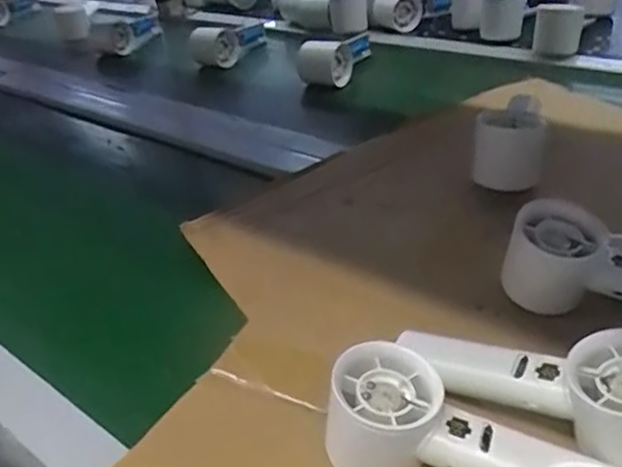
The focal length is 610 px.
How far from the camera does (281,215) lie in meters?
0.564

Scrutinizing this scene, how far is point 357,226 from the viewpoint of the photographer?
535 mm

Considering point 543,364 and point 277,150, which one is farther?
point 277,150

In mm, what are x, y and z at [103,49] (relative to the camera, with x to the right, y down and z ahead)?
(-381, -338, 1124)

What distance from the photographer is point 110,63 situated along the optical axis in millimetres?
1125

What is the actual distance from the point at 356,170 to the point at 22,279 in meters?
0.674

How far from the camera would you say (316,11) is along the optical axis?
1.170m

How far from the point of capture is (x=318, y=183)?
23.22 inches

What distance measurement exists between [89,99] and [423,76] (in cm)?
50.8

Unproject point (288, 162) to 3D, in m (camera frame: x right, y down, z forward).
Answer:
(-0.027, -0.085, 0.735)

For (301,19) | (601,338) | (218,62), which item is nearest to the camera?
(601,338)

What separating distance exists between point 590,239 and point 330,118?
1.578ft

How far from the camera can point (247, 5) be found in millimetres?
1289

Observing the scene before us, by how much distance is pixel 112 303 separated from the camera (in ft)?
3.346

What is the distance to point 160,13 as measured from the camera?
1.389 m

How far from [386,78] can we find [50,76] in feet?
1.792

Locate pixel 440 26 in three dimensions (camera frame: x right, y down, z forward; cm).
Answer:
(21.0, -33.5, 99.2)

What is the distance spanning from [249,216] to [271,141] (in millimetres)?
242

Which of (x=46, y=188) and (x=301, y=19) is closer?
(x=46, y=188)

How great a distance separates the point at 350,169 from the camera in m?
0.600

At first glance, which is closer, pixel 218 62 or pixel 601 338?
pixel 601 338

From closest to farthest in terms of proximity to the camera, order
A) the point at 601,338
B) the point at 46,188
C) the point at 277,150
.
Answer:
the point at 601,338
the point at 277,150
the point at 46,188

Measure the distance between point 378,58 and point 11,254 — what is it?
664 mm
